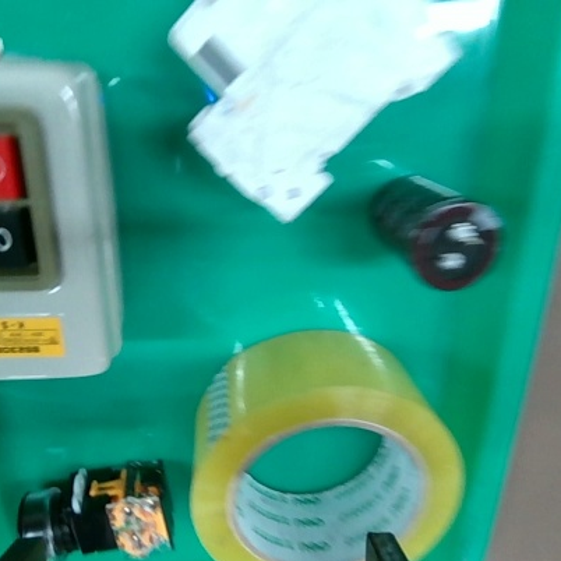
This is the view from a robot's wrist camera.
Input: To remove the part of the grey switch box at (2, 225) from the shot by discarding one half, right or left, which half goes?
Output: left
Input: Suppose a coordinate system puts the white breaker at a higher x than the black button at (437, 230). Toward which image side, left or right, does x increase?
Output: left
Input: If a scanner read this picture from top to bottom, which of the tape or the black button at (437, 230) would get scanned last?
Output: the tape
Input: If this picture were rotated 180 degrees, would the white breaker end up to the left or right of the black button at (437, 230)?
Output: right
